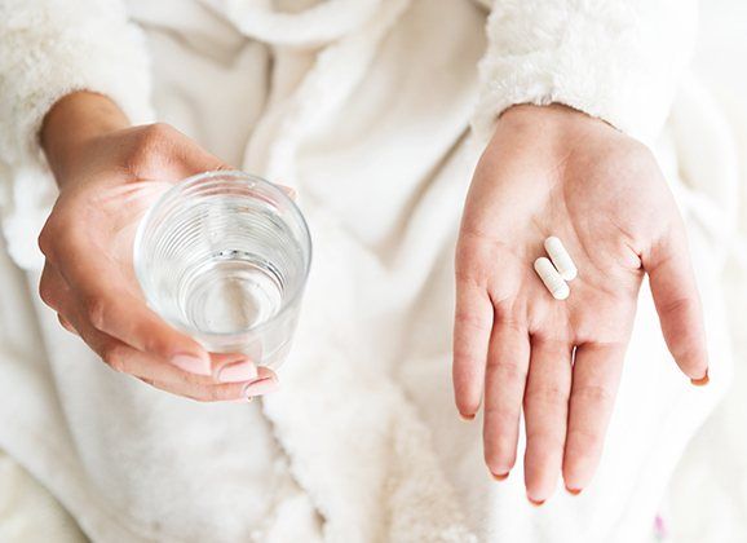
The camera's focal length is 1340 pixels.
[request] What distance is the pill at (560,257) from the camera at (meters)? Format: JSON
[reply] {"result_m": 0.623}
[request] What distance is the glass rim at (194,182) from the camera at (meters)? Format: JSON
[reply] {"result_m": 0.539}
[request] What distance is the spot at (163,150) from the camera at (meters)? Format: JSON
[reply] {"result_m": 0.580}
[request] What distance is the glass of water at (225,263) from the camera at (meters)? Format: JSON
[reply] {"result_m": 0.592}
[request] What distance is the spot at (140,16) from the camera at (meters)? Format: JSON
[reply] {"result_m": 0.716}
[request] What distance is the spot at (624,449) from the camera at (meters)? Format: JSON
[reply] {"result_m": 0.667}
